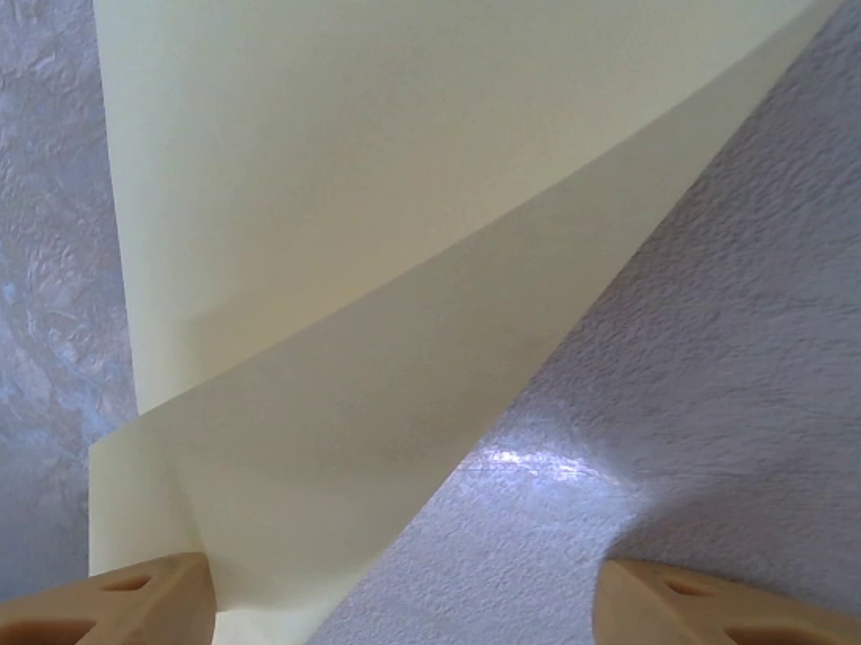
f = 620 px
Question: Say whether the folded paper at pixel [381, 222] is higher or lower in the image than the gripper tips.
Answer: higher

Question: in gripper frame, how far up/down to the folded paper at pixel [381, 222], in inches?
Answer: 2.1 inches up

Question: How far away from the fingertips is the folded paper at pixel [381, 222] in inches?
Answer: 2.1 inches

